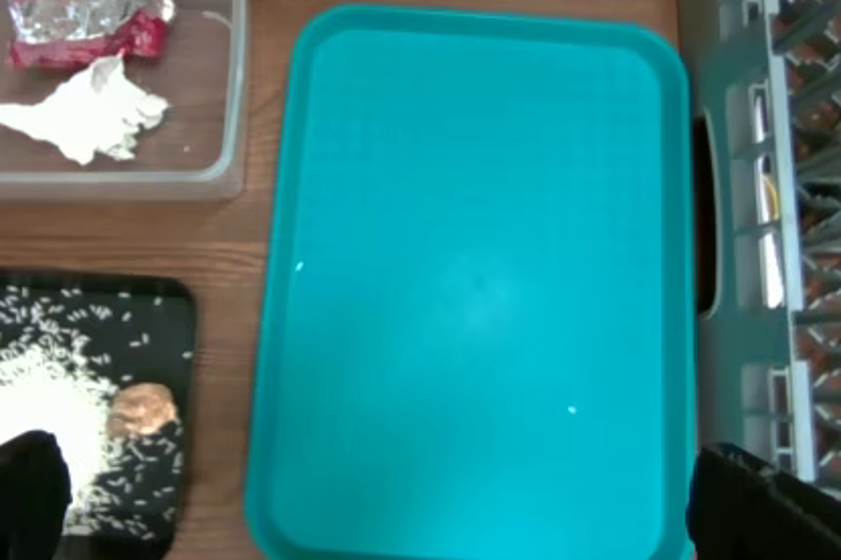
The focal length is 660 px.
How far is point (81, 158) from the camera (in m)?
0.479
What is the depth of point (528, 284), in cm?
47.9
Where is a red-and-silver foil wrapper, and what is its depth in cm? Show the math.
Pixel: (87, 19)
Edge pixels: (12, 19), (165, 28)
Apparent size = √((165 - 12)² + (28 - 19)²) = 153 px
True size ≈ 10.6 cm
Distance = focal length × true size / apparent size = 660 × 10.6 / 153 = 45.7 cm
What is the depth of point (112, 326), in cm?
47.3
